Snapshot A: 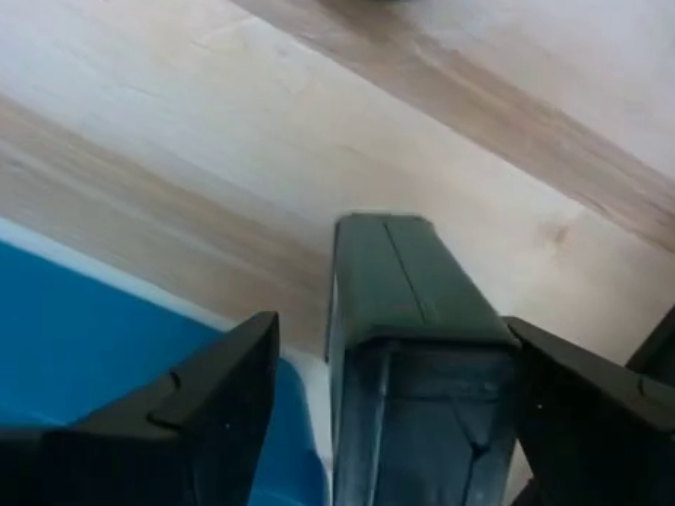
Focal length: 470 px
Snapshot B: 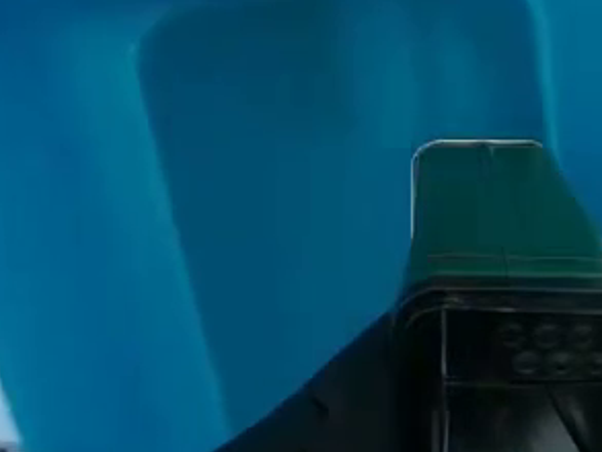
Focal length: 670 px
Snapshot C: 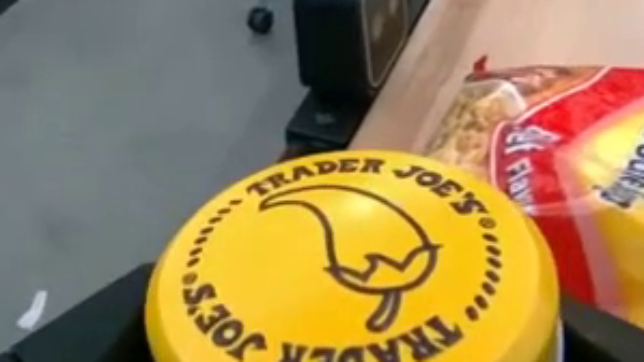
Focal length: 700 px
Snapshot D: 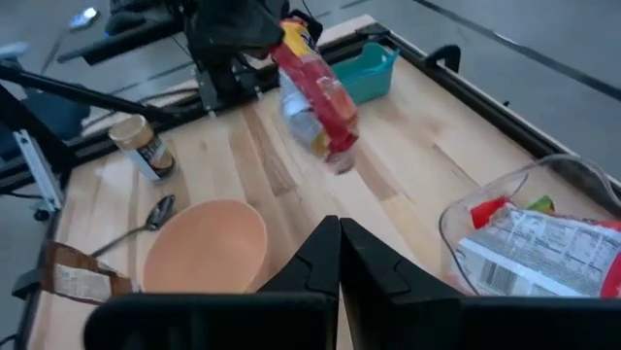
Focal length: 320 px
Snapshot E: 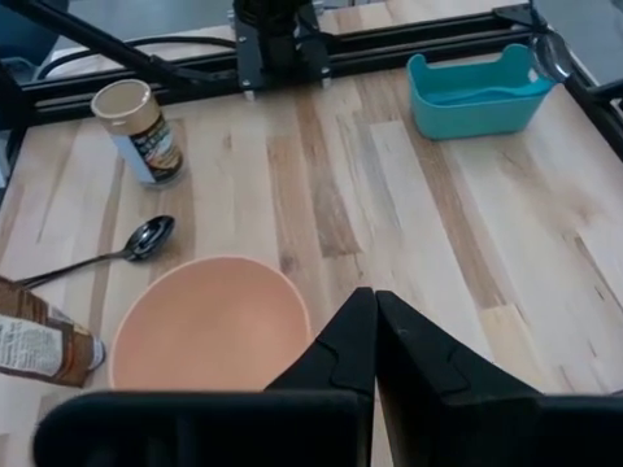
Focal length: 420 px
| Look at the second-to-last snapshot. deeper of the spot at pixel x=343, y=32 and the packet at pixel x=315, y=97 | The spot at pixel x=343, y=32. |
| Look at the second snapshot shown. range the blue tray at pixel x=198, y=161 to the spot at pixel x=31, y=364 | 0.067 m. |
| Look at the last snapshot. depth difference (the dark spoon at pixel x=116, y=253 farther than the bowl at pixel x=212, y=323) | 0.076 m. |
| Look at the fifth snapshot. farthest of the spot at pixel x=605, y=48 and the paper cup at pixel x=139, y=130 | The spot at pixel x=605, y=48. |
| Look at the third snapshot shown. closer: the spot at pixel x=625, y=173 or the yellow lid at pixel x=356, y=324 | The yellow lid at pixel x=356, y=324. |
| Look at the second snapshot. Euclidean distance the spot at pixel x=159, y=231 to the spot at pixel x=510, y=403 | 0.140 m. |
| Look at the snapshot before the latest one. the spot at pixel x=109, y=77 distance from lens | 2.875 m. |
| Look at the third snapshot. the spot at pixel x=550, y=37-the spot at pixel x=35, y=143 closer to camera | The spot at pixel x=550, y=37. |
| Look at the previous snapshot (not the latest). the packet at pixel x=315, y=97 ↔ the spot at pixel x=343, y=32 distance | 0.664 m. |
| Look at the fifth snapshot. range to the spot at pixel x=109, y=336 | 0.407 m. |
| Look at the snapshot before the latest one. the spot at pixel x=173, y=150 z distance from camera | 0.617 m. |
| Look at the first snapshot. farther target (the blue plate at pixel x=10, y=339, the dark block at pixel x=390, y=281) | The blue plate. |
